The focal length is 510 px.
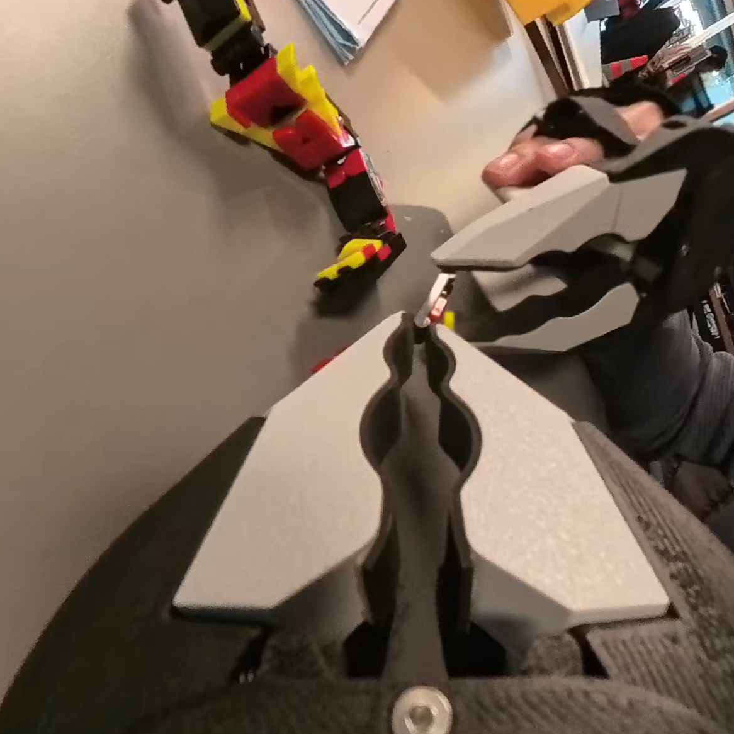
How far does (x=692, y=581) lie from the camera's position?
0.062 meters

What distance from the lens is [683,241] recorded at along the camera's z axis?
0.194m

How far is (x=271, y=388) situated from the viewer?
14.2 cm

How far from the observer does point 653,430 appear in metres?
0.384

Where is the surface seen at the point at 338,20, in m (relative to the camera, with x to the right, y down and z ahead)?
(-0.010, -0.147, 0.222)

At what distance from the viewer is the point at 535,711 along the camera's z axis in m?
0.049

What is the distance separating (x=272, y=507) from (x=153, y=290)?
70mm

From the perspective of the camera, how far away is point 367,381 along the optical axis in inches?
4.21

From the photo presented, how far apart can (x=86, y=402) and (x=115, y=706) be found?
2.53 inches

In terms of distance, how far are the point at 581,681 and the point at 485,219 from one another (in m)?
0.142

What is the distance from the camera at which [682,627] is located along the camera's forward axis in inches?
2.26

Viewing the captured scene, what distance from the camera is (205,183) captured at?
0.487 feet

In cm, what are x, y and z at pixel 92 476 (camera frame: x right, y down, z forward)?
(-5.1, 2.1, 10.4)

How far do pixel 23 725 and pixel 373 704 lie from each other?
37 mm

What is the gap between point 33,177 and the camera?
0.376 ft

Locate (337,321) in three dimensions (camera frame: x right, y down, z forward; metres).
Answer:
(-0.008, -0.015, 0.172)
